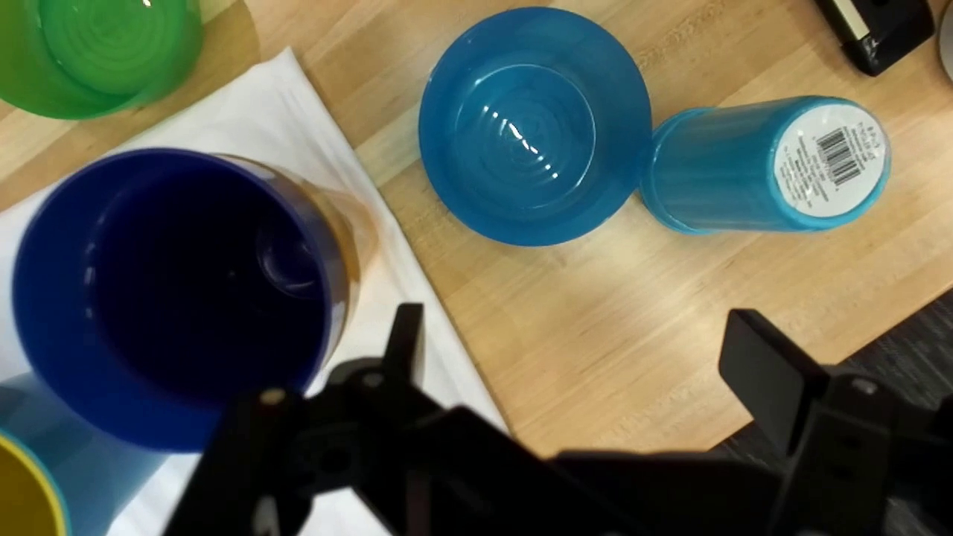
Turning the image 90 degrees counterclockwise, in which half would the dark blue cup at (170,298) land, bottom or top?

Bottom

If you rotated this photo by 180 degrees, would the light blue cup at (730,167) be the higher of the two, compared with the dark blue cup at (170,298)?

No

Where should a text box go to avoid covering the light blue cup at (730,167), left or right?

Left

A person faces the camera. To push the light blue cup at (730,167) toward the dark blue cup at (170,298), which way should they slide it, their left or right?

Right

